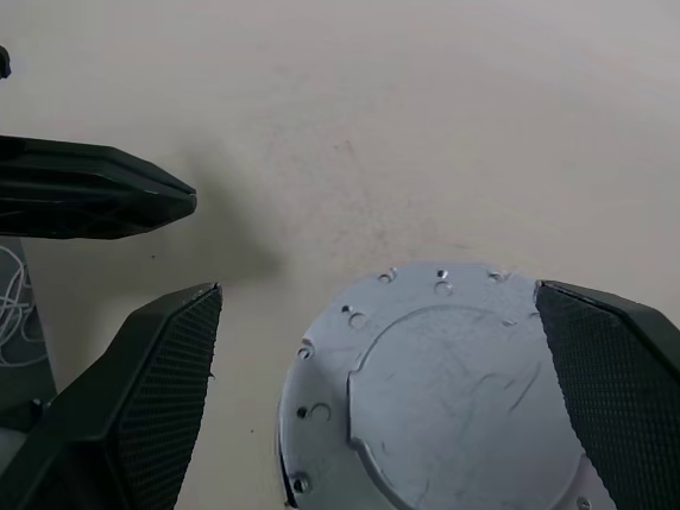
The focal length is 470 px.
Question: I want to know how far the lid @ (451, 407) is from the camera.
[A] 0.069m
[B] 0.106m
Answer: [B]

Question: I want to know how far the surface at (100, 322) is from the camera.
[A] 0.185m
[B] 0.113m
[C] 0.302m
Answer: [A]

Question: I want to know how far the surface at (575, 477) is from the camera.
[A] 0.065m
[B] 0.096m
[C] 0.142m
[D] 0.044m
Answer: [B]

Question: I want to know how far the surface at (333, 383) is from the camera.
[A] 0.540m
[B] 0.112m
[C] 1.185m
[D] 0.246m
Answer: [B]

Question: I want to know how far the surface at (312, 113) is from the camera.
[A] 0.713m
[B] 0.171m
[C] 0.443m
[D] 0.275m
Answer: [D]

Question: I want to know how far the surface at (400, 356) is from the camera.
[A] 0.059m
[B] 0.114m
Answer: [B]

